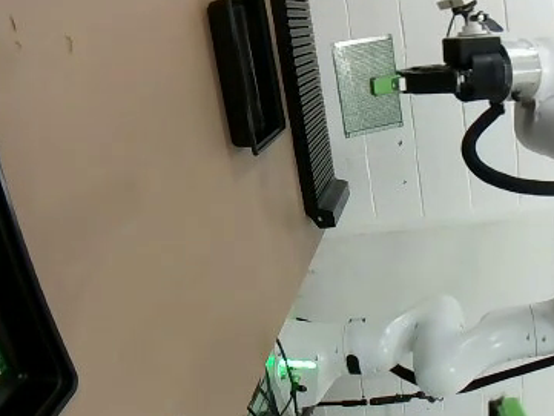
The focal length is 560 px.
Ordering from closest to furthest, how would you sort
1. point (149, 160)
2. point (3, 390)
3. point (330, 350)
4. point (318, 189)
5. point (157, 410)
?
point (3, 390) < point (157, 410) < point (149, 160) < point (318, 189) < point (330, 350)

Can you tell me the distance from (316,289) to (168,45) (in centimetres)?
179.3

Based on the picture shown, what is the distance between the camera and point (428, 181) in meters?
2.00

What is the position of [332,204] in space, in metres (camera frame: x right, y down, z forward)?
(0.093, -0.006, 0.941)

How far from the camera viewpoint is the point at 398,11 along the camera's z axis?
1.87 m

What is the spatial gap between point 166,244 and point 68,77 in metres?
0.17

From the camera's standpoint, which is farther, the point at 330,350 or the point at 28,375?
the point at 330,350

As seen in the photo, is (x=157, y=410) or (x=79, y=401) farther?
(x=157, y=410)

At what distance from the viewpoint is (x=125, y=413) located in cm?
36.5

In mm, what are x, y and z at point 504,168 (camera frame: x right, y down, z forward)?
(825, -155, 1908)

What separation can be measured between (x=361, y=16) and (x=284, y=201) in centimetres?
134.1

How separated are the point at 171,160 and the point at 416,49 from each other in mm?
1618

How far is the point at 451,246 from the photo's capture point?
2001 mm

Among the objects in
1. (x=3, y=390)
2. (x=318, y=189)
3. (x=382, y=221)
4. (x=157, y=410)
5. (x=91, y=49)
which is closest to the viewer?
(x=3, y=390)

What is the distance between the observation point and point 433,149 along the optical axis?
1961 mm

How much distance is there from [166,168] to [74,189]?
13.2 cm

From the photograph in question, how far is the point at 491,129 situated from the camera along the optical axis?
1.88 metres

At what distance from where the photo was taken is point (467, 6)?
657mm

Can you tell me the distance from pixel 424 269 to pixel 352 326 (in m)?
1.05

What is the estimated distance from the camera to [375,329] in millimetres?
1070

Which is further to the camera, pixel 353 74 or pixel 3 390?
pixel 353 74

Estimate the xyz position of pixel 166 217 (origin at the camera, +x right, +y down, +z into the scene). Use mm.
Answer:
(-93, 7, 461)

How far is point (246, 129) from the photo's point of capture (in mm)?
600
